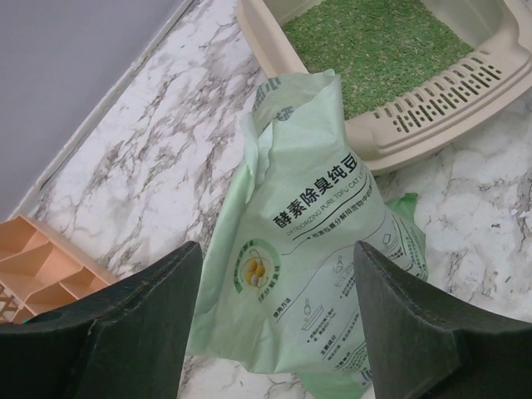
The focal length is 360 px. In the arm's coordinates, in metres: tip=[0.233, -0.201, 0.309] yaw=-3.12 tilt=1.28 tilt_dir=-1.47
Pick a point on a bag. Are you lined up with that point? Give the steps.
Bag: at (277, 322)
Going straight down, the gripper lands at: (335, 301)
Error right in the picture ≈ -0.044 m
Error up in the picture ≈ -0.017 m
Picture right, in the arm's axes = (cos(yaw), sin(yaw)) = (cos(-3.12), sin(-3.12)) = (-1.000, -0.022)
Picture up, in the arm's axes = (-sin(yaw), cos(yaw)) = (0.022, -1.000)
Move = error right · picture right + error up · picture up = -0.044 · (-1.000, -0.022) + (-0.017) · (0.022, -1.000) = (0.044, 0.018) m
Goal = tip + move = (0.233, -0.201) + (0.044, 0.018) = (0.277, -0.183) m
Length of the move = √(0.044² + 0.018²) = 0.048 m
Lined up (within 0.02 m)? 0.048 ≥ 0.02, so no
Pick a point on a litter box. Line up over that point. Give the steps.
Litter box: at (397, 133)
Going straight down, the gripper lands at: (335, 301)
Error right in the picture ≈ 0.069 m
Error up in the picture ≈ 0.169 m
Picture right, in the arm's axes = (cos(yaw), sin(yaw)) = (cos(-3.12), sin(-3.12)) = (-1.000, -0.022)
Picture up, in the arm's axes = (-sin(yaw), cos(yaw)) = (0.022, -1.000)
Move = error right · picture right + error up · picture up = 0.069 · (-1.000, -0.022) + 0.169 · (0.022, -1.000) = (-0.065, -0.171) m
Goal = tip + move = (0.233, -0.201) + (-0.065, -0.171) = (0.168, -0.372) m
Length of the move = √((-0.065)² + (-0.171)²) = 0.183 m
Lined up to begin with (within 0.02 m)? 0.183 ≥ 0.02, so no
